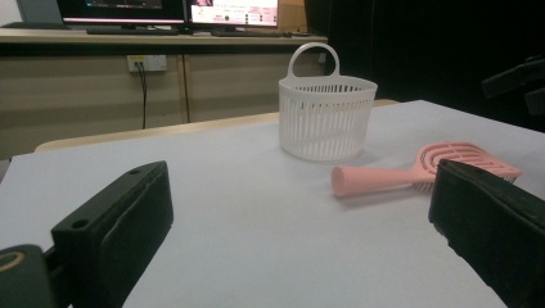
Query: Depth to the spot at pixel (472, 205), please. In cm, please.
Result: 8
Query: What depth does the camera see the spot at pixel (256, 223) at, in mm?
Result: 253
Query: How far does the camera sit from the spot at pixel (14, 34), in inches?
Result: 44
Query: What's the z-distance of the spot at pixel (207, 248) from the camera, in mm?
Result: 224
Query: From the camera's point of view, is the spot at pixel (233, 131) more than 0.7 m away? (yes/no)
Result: No.
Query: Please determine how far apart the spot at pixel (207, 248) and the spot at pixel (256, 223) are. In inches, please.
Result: 2
